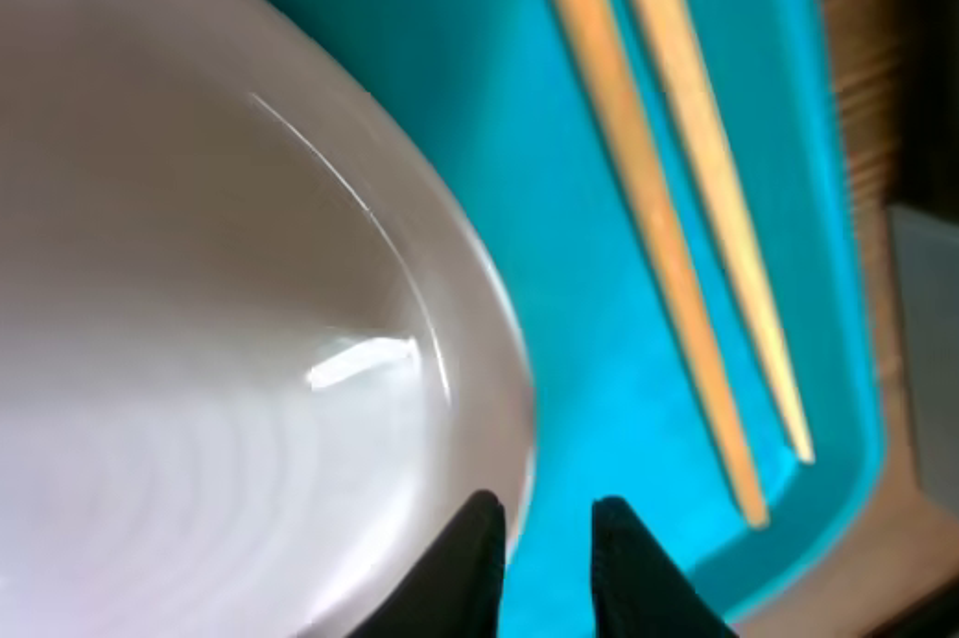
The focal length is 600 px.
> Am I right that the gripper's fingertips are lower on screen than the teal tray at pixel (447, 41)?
Yes.
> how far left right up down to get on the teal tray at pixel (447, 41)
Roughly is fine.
1 in to the left and 3 in up, roughly.
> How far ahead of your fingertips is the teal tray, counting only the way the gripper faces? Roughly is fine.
Looks like 1 in.
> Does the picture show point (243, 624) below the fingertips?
Yes.
